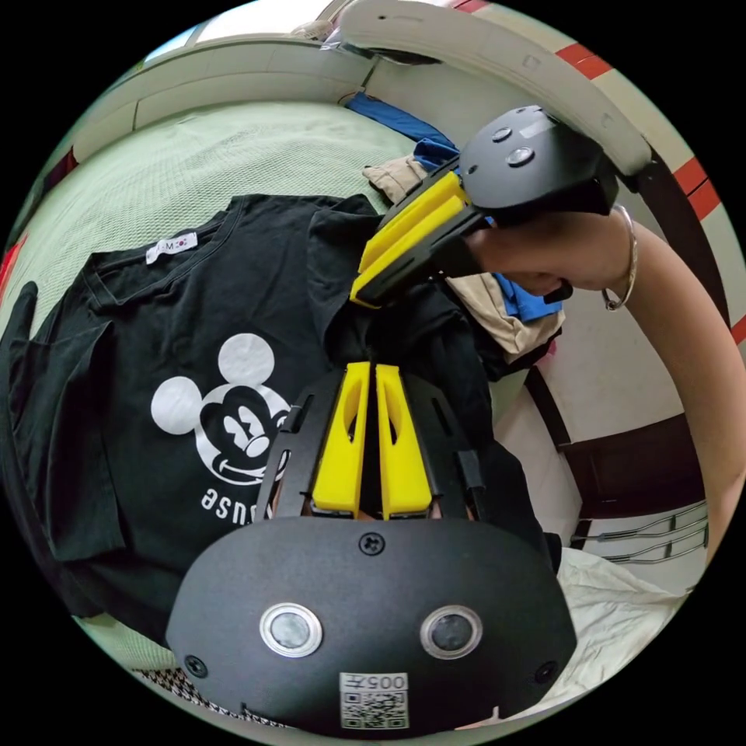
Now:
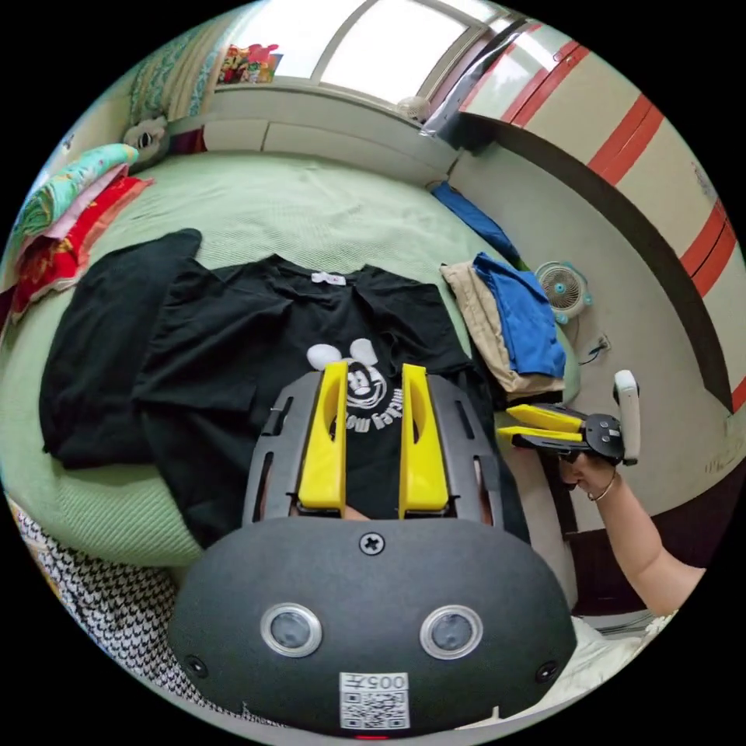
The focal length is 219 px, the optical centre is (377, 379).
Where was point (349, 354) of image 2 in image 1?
[220, 378]
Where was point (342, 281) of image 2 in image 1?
[192, 241]
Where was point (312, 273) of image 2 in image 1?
[147, 250]
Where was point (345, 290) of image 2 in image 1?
[198, 254]
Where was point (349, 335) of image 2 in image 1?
[208, 339]
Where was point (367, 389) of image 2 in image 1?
[266, 439]
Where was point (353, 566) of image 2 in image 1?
on the gripper
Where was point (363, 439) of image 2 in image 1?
hidden
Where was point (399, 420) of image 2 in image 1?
hidden
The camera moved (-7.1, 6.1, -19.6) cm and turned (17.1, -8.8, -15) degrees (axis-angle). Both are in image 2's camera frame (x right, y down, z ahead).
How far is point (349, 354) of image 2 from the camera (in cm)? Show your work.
Same point in image 1: (220, 378)
Lens distortion: too large to triangulate
Estimated depth ~ 38.3 cm
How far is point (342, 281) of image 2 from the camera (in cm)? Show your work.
Same point in image 1: (192, 241)
Lens distortion: too large to triangulate
Estimated depth ~ 44.9 cm
